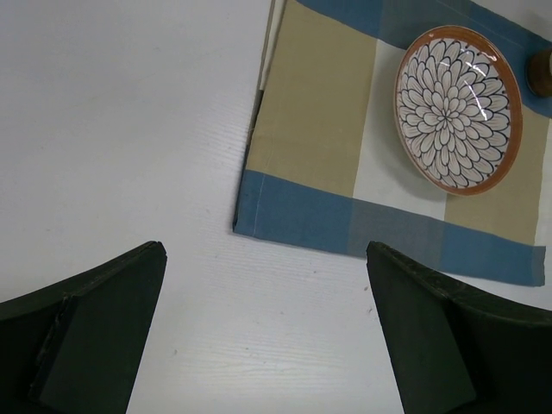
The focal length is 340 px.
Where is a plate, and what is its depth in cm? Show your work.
Position in the image: (459, 120)
Edges: (458, 27), (458, 194)
Size in the image = 194 - 27 = 167 px
True size ≈ 20.5 cm
Distance = focal length · true size / size in the image = 340 · 20.5 / 167 = 41.7 cm
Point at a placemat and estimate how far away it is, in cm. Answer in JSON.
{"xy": [332, 183], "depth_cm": 37.9}
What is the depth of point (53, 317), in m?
0.076
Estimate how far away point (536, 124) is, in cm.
49.5
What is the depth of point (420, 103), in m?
0.417
